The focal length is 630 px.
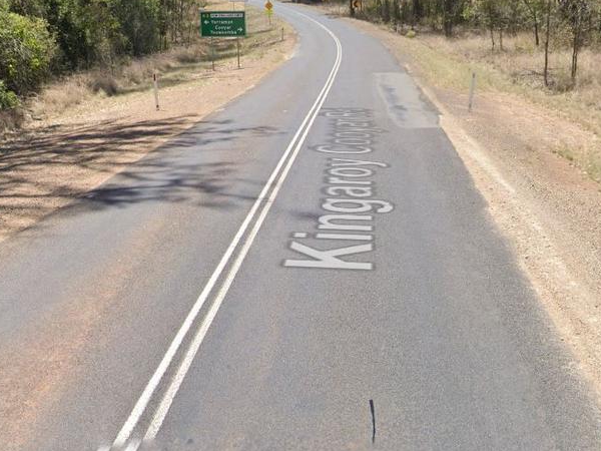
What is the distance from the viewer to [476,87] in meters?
24.9

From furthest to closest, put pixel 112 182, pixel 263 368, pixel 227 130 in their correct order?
pixel 227 130, pixel 112 182, pixel 263 368

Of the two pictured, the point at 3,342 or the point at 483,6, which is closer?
the point at 3,342

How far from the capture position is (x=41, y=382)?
5.33 meters

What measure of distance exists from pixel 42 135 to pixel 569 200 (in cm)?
1376

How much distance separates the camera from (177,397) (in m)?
5.15

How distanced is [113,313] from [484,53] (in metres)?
37.4

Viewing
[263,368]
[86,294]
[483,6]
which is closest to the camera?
[263,368]

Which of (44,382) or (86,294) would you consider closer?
(44,382)

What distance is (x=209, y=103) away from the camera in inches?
856

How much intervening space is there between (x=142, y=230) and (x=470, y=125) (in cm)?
1120

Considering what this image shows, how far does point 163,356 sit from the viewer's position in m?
5.75

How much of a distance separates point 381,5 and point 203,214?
66970 mm

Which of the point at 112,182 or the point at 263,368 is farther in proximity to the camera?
the point at 112,182

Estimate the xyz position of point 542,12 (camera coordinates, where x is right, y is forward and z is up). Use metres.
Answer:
(12.24, 32.04, 10.79)

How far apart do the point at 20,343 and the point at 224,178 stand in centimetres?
625

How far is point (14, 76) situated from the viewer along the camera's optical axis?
20948mm

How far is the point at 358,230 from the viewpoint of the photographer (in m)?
9.05

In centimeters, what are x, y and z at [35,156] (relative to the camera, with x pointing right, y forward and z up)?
(-613, 1454, 159)

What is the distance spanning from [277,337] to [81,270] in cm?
293

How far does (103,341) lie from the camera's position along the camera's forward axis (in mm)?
6000

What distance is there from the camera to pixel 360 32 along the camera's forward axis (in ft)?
173

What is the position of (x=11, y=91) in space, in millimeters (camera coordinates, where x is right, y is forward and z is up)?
(-9420, 20430, 4362)
